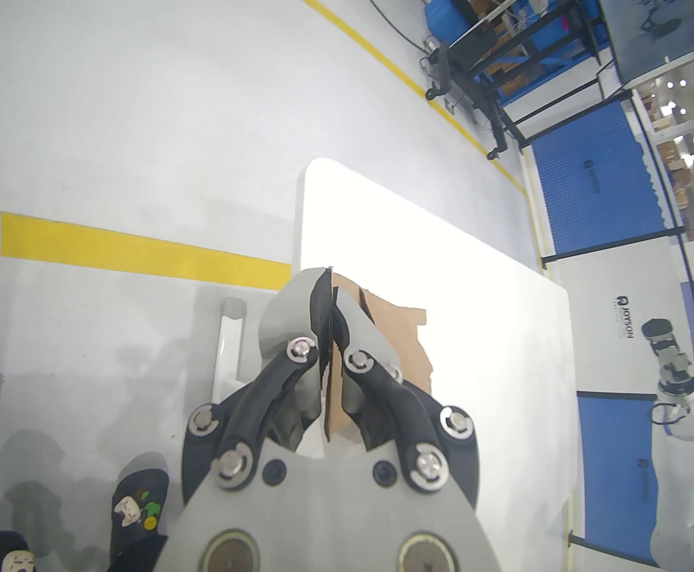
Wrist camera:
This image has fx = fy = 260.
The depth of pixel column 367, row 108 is 52.7 inches.
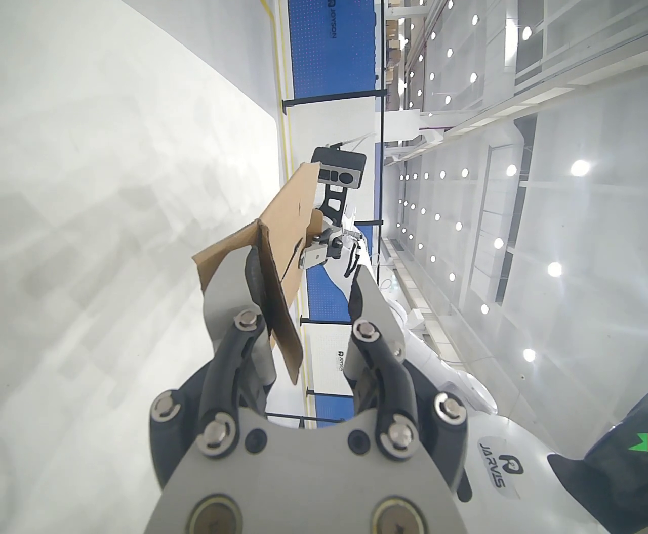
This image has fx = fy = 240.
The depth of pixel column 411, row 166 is 263.0 inches.
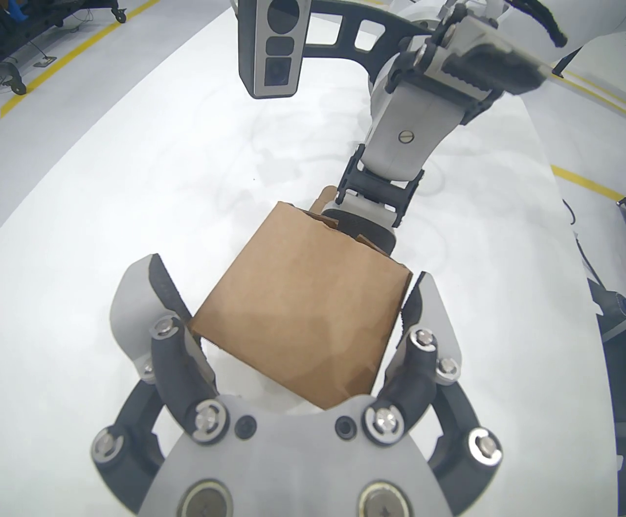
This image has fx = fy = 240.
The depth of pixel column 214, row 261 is 7.6 inches.
